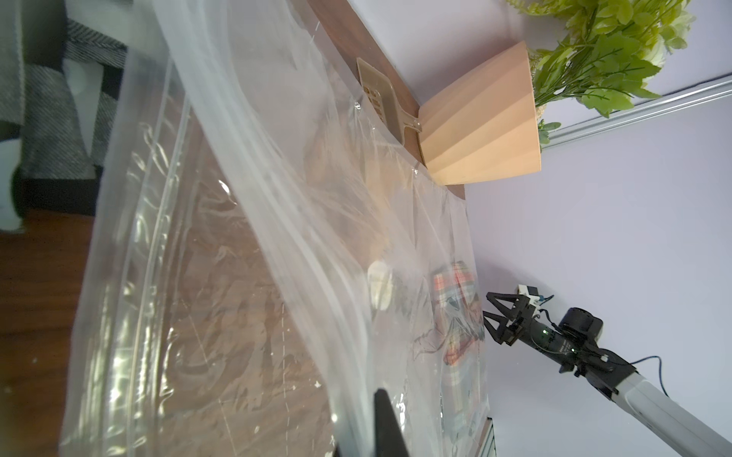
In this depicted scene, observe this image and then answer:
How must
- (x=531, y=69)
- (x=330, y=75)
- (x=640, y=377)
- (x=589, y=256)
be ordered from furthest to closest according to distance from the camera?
(x=589, y=256) > (x=640, y=377) > (x=531, y=69) > (x=330, y=75)

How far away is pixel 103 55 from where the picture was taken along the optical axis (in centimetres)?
11.4

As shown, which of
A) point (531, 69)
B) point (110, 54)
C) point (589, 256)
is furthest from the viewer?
point (589, 256)

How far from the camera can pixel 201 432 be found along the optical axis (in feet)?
0.457

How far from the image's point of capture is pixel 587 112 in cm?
59.6

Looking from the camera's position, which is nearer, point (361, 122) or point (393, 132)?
point (361, 122)

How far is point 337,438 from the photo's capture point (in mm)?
67

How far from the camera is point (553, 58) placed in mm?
361

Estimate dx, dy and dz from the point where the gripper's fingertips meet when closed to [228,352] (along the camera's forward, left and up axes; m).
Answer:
(0.062, 0.084, -0.017)

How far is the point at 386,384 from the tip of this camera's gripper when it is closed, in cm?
19.6

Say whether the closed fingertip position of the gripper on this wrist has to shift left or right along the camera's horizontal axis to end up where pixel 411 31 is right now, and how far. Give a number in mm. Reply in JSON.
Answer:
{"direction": "right", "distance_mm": 68}

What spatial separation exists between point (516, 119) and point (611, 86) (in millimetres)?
116

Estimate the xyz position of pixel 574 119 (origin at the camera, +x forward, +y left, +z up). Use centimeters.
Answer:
(62.0, -50.9, 26.3)

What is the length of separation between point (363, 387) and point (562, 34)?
52.4cm

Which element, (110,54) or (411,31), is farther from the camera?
(411,31)

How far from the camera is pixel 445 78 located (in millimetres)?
459

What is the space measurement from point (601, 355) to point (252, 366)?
61.6 cm

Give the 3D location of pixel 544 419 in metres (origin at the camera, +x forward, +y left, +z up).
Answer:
(0.636, -0.448, -0.429)

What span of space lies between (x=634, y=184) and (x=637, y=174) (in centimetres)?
2.1

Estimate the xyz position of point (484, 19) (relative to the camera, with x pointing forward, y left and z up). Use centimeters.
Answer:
(36.6, -17.1, 29.0)

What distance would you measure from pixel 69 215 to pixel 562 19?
1.816ft

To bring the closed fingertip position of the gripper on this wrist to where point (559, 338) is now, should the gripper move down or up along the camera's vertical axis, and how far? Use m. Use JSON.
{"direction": "down", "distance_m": 0.145}

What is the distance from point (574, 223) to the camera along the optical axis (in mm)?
640

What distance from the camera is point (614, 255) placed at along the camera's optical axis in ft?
1.938

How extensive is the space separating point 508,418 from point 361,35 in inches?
34.36

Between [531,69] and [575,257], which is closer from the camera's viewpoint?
[531,69]

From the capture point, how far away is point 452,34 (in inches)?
15.16
